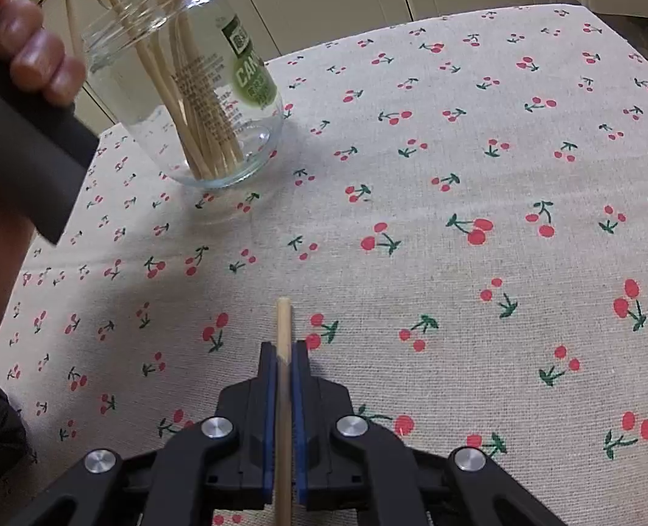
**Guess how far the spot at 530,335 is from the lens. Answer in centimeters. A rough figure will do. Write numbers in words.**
ten centimetres

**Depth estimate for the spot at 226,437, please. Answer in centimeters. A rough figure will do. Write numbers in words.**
seven centimetres

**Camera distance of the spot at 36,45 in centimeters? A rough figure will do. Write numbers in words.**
eight centimetres

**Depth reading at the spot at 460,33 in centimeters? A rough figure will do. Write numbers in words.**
twenty-one centimetres

